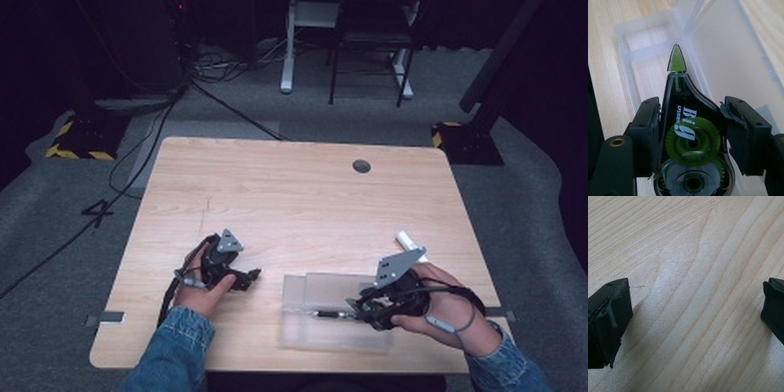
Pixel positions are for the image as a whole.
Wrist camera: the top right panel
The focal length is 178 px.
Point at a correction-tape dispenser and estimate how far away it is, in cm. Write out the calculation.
Pixel: (686, 135)
Edges: (661, 119), (725, 121)
Span in pixels = √((725 - 661)² + (121 - 119)²) = 64 px
Real span ≈ 3.3 cm
Depth = focal length × real span / span in pixels = 178 × 3.3 / 64 = 9.2 cm
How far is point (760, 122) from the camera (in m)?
0.07
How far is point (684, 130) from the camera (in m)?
0.09
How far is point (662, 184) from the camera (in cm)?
9.0
